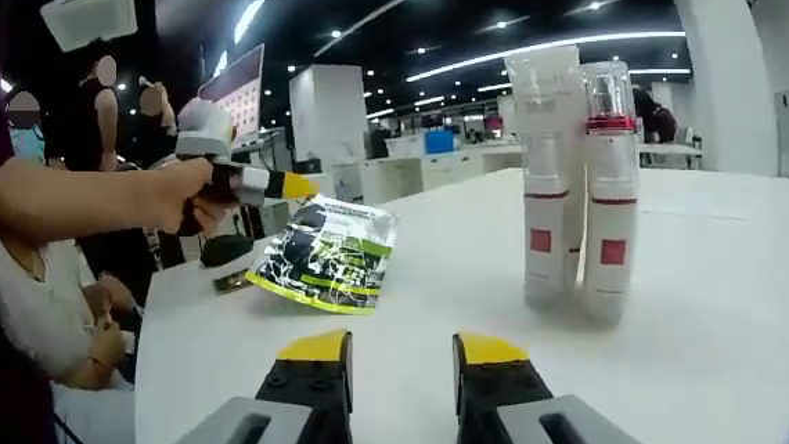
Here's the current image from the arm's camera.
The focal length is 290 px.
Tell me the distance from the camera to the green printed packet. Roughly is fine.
Approx. 0.25 metres.
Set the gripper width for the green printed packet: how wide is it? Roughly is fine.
Approx. 0.11 metres.
